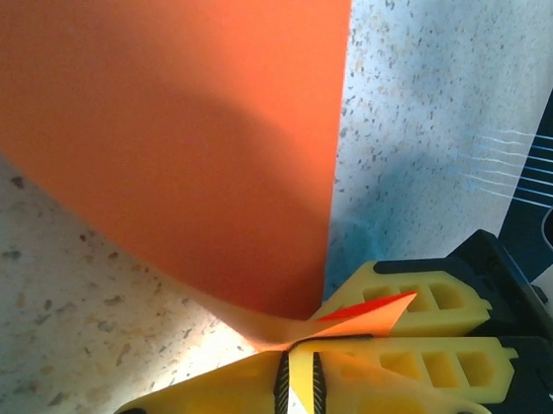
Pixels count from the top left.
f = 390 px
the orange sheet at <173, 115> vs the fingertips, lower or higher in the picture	higher
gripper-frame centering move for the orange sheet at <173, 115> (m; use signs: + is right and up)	(-0.025, 0.059)
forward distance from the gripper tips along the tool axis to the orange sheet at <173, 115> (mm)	8
